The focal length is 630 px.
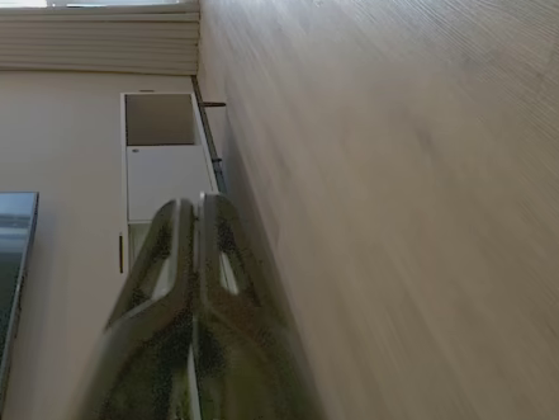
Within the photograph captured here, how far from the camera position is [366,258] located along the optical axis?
1.347 metres

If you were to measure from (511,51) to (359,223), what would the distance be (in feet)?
2.036

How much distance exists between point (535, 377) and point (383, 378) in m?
0.503

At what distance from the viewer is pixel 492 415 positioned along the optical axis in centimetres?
94.6

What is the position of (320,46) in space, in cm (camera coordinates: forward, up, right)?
(152.7, 39.9, 9.9)

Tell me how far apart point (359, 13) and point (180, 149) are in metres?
1.154

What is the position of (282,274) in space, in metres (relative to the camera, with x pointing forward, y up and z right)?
(2.048, -0.200, 0.001)

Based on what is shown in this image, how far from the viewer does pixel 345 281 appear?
4.864 ft

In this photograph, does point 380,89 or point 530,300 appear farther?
point 380,89

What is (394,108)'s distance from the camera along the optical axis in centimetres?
115.8

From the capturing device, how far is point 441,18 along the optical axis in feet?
3.168

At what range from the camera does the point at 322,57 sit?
1.516 m

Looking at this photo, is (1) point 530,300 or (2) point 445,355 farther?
(2) point 445,355

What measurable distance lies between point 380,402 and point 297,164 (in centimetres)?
68.4

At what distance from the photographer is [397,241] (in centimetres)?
120.1

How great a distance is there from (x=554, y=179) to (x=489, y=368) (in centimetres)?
30.3

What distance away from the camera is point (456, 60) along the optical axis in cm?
93.5

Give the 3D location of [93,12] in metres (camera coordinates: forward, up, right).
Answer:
(3.323, 1.101, -1.043)

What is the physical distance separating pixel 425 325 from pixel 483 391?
0.171 m

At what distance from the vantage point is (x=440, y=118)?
0.997m
